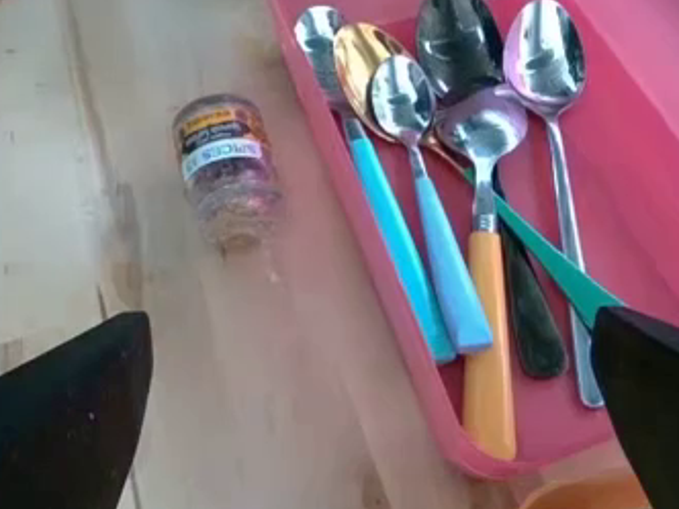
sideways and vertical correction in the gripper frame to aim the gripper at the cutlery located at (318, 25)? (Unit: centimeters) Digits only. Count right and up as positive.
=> (-1.5, 3.6)
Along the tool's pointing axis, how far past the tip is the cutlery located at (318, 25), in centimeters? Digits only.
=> 24.5
